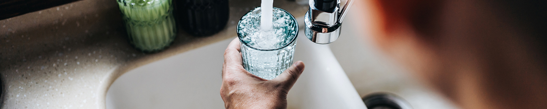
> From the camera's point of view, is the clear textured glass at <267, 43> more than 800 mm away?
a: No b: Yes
a
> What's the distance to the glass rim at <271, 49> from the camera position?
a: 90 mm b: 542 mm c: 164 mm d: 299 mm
b
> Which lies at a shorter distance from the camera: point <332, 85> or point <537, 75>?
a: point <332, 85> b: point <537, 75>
b
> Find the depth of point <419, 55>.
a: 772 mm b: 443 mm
a
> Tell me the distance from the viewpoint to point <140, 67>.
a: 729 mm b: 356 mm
a
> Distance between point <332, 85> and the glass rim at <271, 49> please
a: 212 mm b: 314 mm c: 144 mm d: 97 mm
a
